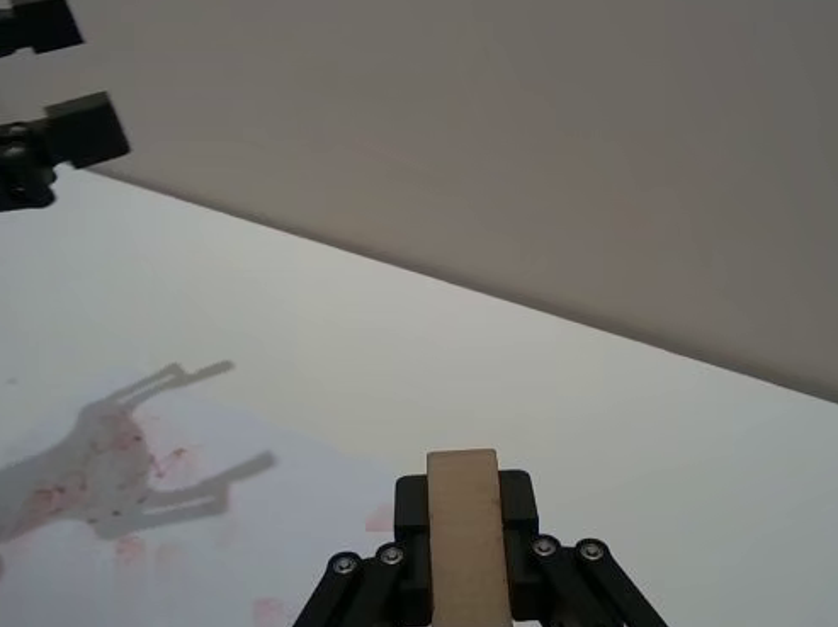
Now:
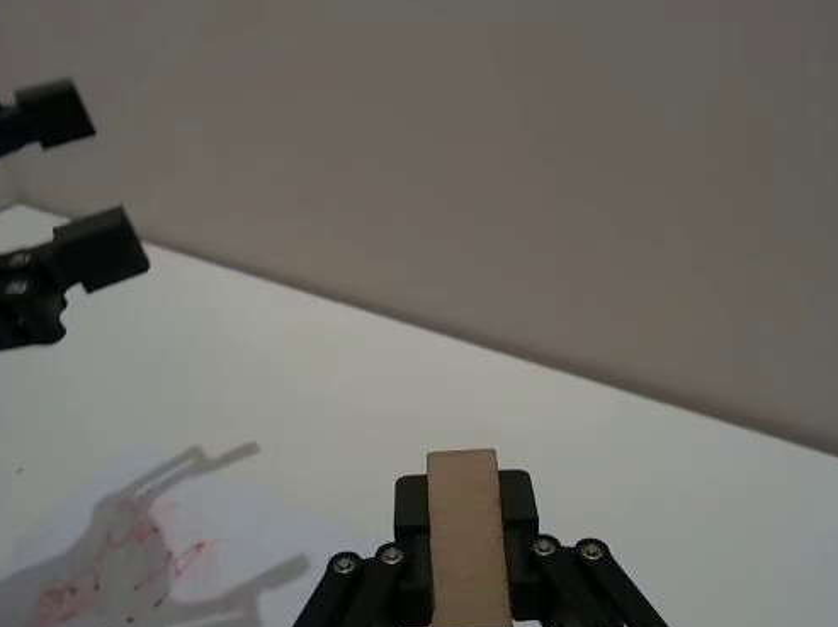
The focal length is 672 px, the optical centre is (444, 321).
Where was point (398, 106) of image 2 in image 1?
[372, 44]
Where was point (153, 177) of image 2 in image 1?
[140, 121]
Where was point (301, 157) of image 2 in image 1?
[282, 97]
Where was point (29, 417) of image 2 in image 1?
[18, 338]
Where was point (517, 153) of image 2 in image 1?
[481, 89]
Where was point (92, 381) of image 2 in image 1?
[79, 307]
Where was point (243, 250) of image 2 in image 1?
[226, 193]
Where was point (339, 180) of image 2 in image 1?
[317, 120]
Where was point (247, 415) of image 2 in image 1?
[225, 337]
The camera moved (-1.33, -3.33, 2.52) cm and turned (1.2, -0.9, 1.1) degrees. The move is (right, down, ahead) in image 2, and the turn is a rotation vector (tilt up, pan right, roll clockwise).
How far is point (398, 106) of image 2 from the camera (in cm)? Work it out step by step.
In image 1: (372, 44)
Lens distortion: small
Corrected for the turn = (372, 44) rotated by (-1.2, 0.9, -1.1) degrees = (378, 62)
Disparity in y = 62 - 106 = -44 px
Pixels from centre = 62 - 321 = -259 px
Depth = (focal length * move down - pixels from centre * move ahead) / disparity = (672 * (-3.33) - (-259) * 2.52) / (-44) = (-2237.76 - (-652.68)) / (-44) = -1585.08 / (-44) = 36.0 cm
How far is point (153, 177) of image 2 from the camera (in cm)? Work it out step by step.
In image 1: (140, 121)
Lens distortion: small
Corrected for the turn = (140, 121) rotated by (-1.2, 0.9, -1.1) degrees = (151, 143)
Disparity in y = 143 - 177 = -34 px
Pixels from centre = 143 - 321 = -178 px
Depth = (focal length * move down - pixels from centre * move ahead) / disparity = (672 * (-3.33) - (-178) * 2.52) / (-34) = (-2237.76 - (-448.56)) / (-34) = -1789.2 / (-34) = 52.6 cm
